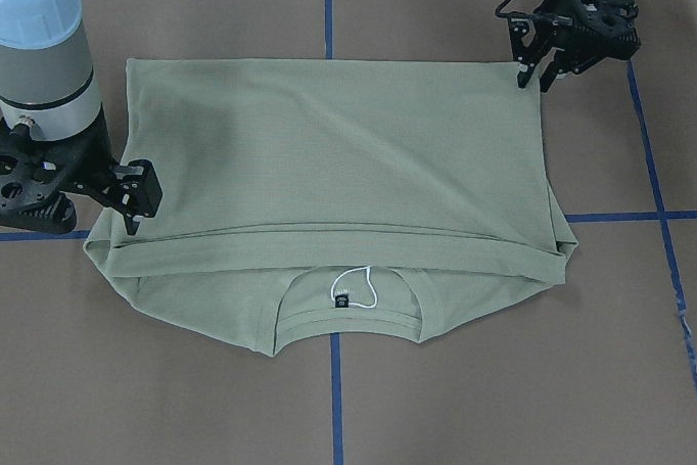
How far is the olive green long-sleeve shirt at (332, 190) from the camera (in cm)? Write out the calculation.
Edge pixels: (332, 59), (332, 320)
Real size ≈ 32.8 cm
Size in the image = 320 − 59 = 261 px
Focal length ≈ 710 px
Depth = focal length × real size ÷ size in the image = 710 × 32.8 ÷ 261 = 89.2 cm
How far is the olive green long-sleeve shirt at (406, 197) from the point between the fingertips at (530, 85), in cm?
22.3
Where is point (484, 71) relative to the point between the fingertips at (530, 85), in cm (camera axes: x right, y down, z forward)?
-5.8, -1.9, 1.0
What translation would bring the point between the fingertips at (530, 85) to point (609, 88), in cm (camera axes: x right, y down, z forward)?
10.8, 0.3, 2.1
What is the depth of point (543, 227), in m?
0.831
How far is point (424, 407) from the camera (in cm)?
75.7
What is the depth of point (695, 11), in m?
0.986
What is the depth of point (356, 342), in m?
0.783
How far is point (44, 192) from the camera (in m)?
0.545
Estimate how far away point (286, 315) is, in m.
0.782
